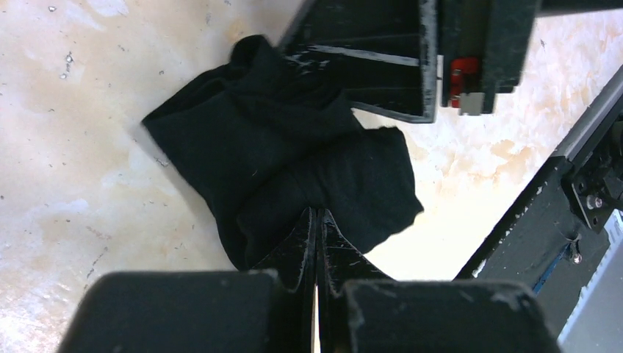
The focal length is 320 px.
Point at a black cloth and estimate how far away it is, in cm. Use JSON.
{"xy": [262, 139], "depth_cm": 14.1}
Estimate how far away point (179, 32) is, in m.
0.145
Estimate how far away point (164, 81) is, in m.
0.143
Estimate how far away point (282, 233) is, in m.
0.142
